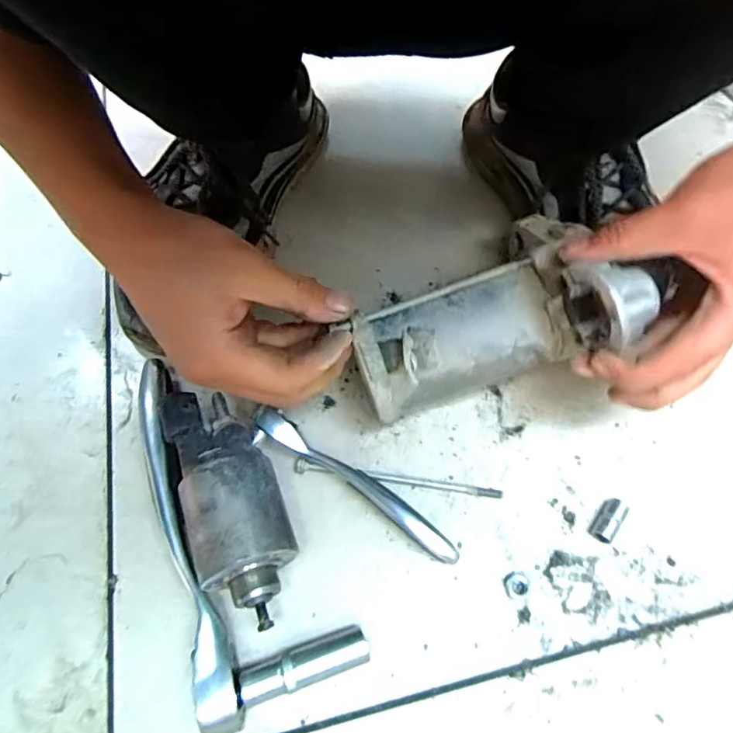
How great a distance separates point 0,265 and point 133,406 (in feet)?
0.575

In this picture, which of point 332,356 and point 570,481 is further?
point 570,481

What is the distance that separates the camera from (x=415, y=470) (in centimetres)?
33.2

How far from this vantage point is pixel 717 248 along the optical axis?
0.240 m

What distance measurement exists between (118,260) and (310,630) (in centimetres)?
22.0

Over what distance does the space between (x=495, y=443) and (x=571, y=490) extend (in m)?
0.052

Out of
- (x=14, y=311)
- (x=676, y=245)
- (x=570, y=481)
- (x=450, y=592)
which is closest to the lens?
(x=676, y=245)

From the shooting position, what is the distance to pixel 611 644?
28.5cm

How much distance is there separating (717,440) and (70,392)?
432mm

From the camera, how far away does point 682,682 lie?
27.6 centimetres

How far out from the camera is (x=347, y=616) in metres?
0.291

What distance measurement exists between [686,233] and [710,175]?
30 mm

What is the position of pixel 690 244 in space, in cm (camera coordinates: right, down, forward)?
(15.0, -5.7, 24.6)

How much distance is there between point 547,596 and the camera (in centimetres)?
29.7

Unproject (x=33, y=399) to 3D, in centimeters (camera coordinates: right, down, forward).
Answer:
(-22.5, 2.2, 35.8)

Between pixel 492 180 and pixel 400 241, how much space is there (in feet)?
0.308

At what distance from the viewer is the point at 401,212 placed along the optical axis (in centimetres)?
44.9

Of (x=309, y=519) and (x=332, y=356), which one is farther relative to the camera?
(x=309, y=519)

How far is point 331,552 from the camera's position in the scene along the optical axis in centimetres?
30.9

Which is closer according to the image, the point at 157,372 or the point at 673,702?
the point at 673,702

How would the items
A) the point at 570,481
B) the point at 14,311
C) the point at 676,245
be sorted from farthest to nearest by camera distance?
the point at 14,311, the point at 570,481, the point at 676,245

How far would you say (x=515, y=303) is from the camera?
293mm

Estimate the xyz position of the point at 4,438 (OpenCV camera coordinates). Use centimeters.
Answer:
(-23.3, 4.6, 34.2)
